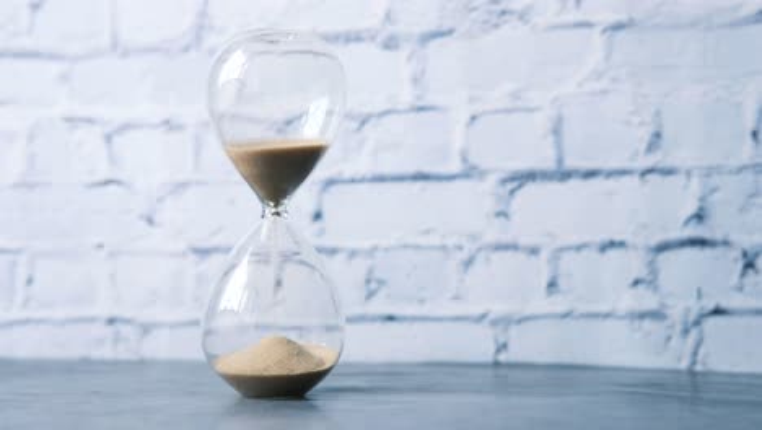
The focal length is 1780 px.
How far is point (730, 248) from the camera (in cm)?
189.6
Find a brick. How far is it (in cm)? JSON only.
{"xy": [599, 209], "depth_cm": 192.9}
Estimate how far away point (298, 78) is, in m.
1.56
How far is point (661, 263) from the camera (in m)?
1.92
